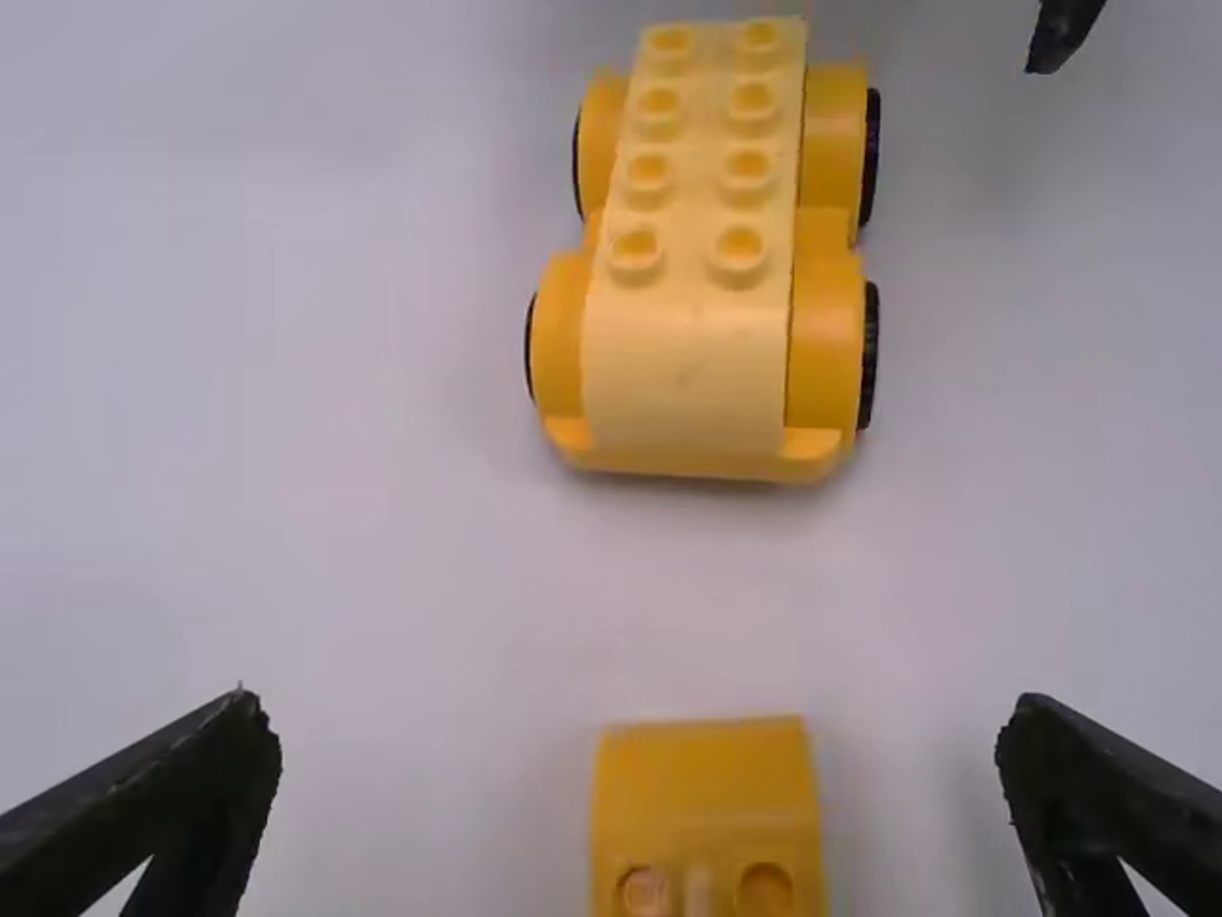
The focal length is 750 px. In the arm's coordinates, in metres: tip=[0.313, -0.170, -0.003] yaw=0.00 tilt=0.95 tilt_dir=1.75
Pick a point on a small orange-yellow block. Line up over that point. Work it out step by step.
Small orange-yellow block: at (703, 793)
Spot straight below the gripper: (656, 750)
Offset right in the image ≈ 0.007 m
Offset up in the image ≈ -0.006 m
Image right, in the arm's axes = (cos(yaw), sin(yaw)) = (cos(0.00), sin(0.00)) = (1.000, 0.000)
Image up, in the arm's axes = (-sin(yaw), cos(yaw)) = (0.000, 1.000)
Move = offset right × image right + offset up × image up = 0.007 × (1.000, 0.000) + (-0.006) × (0.000, 1.000) = (0.007, -0.006) m
New position = tip + move = (0.313, -0.170) + (0.007, -0.006) = (0.320, -0.176) m
Distance to move = √(0.007² + (-0.006)²) = 0.009 m
Lined up before the move (within 0.02 m)? 0.009 < 0.02, so yes
